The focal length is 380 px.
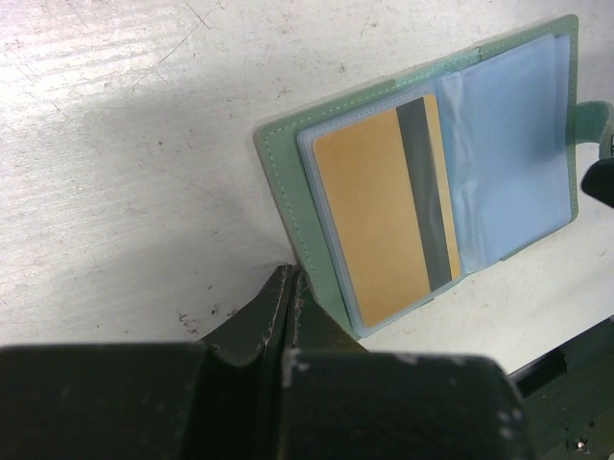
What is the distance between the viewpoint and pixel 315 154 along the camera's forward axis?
5.40 inches

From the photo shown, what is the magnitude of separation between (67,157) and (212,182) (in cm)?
4.4

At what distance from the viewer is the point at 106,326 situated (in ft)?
0.427

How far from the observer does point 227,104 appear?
0.126 m

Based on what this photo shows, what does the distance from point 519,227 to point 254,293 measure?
0.139 m

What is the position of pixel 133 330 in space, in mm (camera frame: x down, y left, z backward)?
(34, 61, -134)

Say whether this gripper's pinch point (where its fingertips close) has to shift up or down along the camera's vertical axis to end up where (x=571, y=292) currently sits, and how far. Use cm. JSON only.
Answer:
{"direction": "down", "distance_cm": 2.0}

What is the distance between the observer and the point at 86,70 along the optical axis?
0.354 ft

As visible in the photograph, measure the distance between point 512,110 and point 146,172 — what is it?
0.155m

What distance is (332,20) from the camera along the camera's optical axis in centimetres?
13.1

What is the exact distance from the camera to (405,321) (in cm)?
18.7

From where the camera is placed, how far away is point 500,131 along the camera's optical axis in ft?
0.548

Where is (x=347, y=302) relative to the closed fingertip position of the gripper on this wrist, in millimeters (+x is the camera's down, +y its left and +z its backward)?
(12, -23, -11)

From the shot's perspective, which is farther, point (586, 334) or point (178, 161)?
point (586, 334)

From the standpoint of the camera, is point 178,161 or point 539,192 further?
point 539,192

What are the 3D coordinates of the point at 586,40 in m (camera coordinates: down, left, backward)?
(-0.094, -0.137, -0.182)

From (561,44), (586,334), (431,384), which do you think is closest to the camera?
(431,384)

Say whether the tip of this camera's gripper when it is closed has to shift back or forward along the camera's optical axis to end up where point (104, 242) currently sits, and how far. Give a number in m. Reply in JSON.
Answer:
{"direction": "back", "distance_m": 0.027}

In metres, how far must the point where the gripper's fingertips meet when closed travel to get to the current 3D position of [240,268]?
0.021

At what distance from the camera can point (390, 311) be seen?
0.170 metres

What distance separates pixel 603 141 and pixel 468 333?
11.3cm

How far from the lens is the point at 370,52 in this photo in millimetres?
140

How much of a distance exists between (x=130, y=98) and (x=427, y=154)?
11.1 centimetres

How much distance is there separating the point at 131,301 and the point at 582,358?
0.304 meters

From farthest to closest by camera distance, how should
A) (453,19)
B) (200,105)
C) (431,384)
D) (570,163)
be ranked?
(570,163), (453,19), (200,105), (431,384)

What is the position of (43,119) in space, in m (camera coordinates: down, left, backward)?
(-0.033, 0.075, -0.107)

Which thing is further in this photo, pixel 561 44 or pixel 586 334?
pixel 586 334
